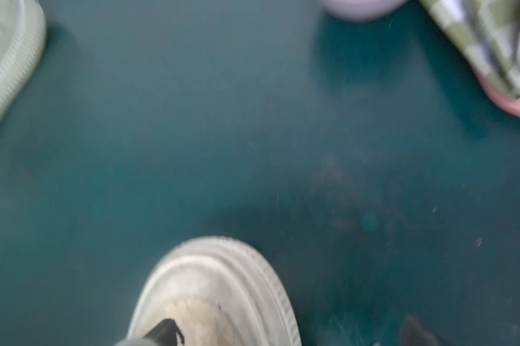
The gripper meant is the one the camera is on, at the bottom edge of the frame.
how far till the fingertips are even with the shoe at 214,287
I need it in mm. Digits only.

30

Say whether the shoe at 214,287 is left of the gripper.

Yes

